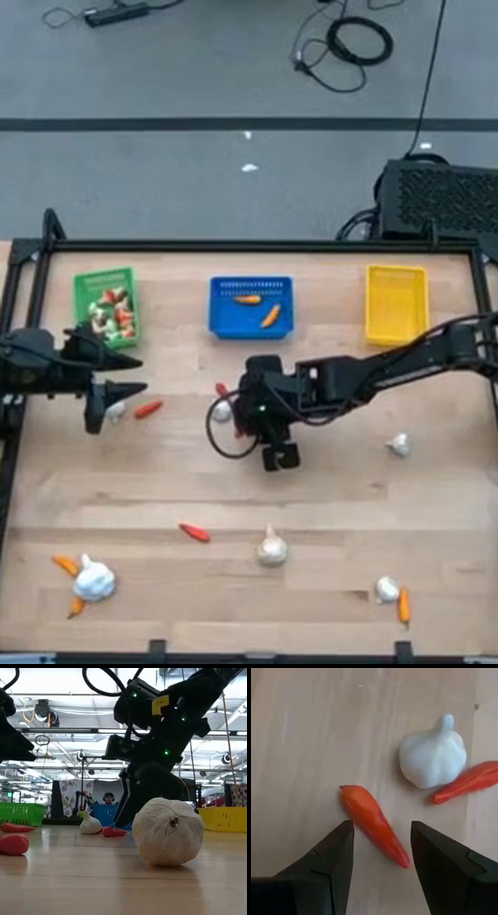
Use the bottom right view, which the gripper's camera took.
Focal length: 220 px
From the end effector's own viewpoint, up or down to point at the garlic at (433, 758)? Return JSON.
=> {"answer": "up"}
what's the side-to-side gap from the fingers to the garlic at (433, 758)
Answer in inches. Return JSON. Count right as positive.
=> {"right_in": 1.0}
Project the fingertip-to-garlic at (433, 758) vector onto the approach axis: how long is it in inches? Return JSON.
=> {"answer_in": 0.6}
